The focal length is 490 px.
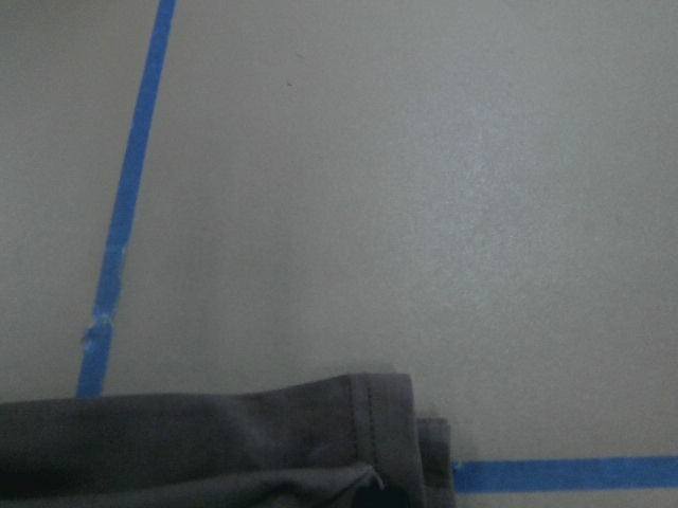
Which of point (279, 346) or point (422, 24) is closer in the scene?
point (279, 346)

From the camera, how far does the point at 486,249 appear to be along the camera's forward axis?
208mm

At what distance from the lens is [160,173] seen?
233 mm

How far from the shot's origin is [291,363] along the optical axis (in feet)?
0.621

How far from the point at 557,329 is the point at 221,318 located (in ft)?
0.437

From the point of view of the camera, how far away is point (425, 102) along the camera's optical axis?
24.7cm

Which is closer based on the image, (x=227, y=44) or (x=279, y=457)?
(x=279, y=457)

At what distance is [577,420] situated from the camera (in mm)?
176

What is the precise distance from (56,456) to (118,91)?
0.590ft

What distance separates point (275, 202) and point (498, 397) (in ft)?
0.405

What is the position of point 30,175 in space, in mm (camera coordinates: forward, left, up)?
(235, 149, 37)

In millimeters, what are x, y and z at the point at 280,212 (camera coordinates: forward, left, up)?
(221, 27, 18)

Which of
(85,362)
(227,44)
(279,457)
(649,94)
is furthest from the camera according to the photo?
(227,44)

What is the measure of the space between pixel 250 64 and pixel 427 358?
180 mm

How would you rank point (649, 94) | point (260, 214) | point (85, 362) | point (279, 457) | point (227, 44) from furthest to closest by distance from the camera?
point (227, 44) → point (649, 94) → point (260, 214) → point (85, 362) → point (279, 457)

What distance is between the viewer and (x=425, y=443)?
17.1cm

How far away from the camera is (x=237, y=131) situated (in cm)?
24.3

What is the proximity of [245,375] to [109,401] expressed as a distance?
5.0 cm

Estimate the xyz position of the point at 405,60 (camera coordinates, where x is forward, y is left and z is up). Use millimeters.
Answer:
(260, -34, 102)

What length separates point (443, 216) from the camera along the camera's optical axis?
8.52 inches

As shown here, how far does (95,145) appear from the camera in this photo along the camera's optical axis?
242 mm

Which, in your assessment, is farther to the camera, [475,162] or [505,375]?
[475,162]
